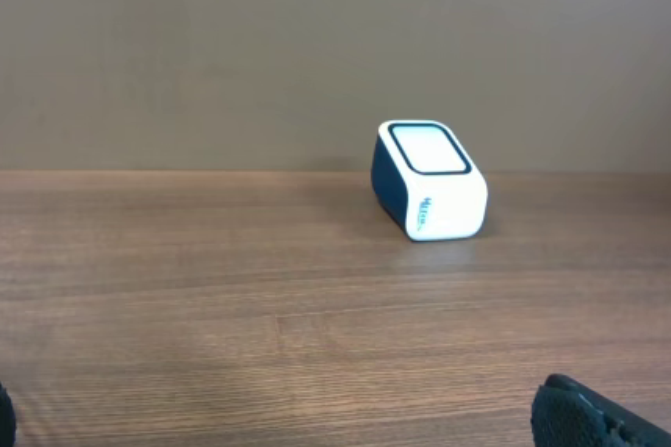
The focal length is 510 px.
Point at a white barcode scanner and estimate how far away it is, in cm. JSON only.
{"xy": [429, 186], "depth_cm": 49.2}
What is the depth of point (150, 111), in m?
0.588
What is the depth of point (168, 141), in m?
0.610
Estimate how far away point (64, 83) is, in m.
0.558
